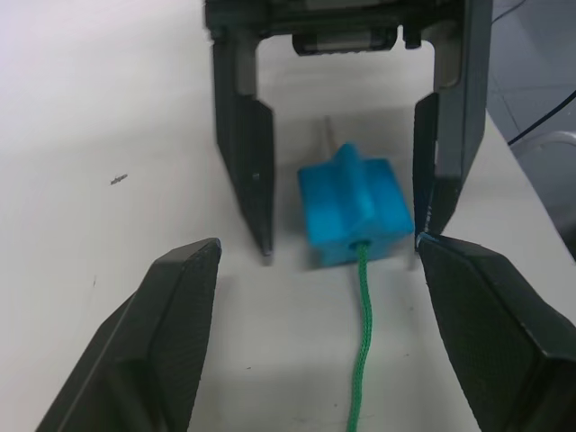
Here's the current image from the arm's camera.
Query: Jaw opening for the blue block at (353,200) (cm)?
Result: 3.1 cm
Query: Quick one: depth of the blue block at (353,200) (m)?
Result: 0.104 m
